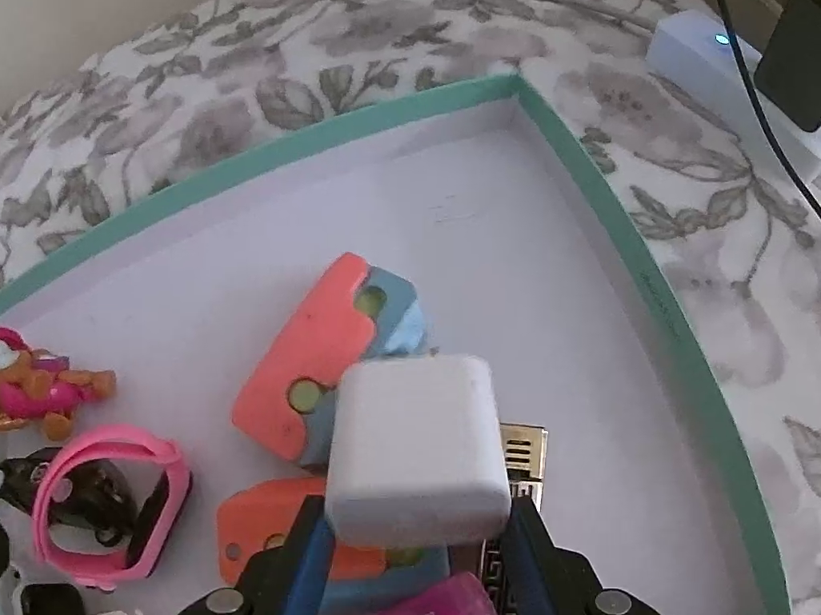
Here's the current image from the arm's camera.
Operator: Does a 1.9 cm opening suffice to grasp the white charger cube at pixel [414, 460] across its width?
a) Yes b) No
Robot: b
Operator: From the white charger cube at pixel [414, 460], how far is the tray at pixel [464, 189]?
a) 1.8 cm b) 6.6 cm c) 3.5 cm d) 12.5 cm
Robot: d
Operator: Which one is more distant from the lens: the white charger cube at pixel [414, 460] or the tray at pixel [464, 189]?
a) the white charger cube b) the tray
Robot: b
